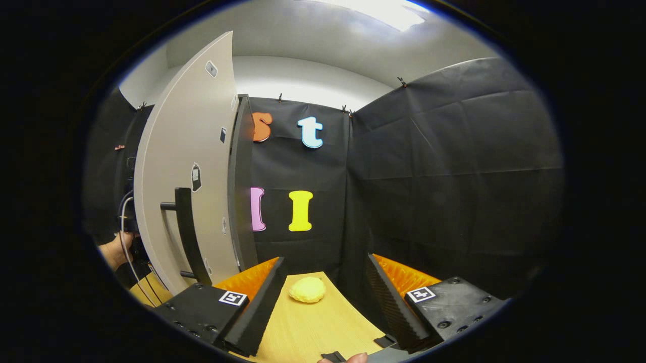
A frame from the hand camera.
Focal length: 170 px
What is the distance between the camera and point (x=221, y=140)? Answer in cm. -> The estimated depth of point (x=221, y=140) from the camera is 29.8cm.
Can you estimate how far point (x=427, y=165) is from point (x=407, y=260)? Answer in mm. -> The real-world distance between point (x=407, y=260) and point (x=427, y=165) is approximately 468mm.
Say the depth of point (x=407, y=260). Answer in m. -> The camera sees point (x=407, y=260) at a depth of 0.572m.
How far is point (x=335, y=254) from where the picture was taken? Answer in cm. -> The distance from the camera to point (x=335, y=254) is 103.2cm.
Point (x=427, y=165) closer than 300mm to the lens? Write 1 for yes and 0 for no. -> 0
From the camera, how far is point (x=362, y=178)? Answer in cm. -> In this image, the depth of point (x=362, y=178) is roughly 90.7cm.
